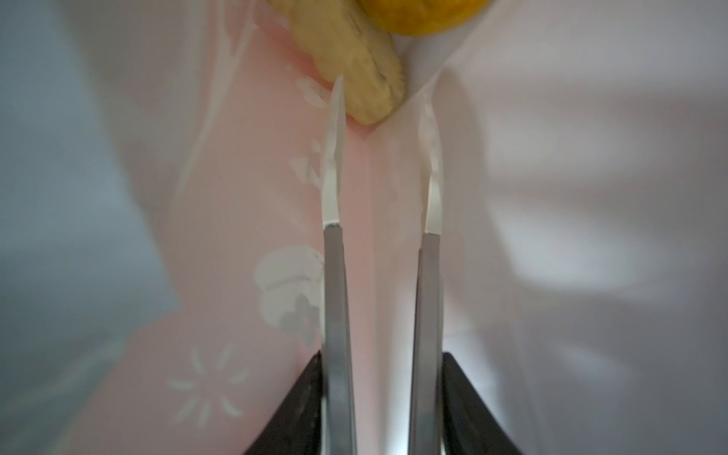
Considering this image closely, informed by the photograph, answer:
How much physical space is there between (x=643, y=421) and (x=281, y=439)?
13.5cm

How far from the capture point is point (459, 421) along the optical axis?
6.9 centimetres

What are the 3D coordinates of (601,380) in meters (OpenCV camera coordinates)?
(0.095, 0.065, 0.110)

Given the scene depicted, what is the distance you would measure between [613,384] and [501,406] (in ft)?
0.179

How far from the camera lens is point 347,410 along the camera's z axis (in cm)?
7.9

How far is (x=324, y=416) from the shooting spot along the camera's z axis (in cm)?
7.9

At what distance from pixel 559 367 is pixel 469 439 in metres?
0.087

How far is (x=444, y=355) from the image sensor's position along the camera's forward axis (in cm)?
9.0

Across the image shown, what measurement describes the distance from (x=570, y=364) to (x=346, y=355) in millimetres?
106

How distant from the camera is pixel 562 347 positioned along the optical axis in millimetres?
121

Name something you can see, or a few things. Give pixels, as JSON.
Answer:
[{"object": "fake bread", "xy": [355, 51]}]

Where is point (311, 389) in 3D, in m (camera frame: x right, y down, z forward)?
(-0.020, 0.046, 0.074)

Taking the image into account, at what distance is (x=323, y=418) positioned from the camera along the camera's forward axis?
7.9cm

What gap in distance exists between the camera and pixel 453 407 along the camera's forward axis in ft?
0.240

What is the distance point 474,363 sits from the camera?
152 mm
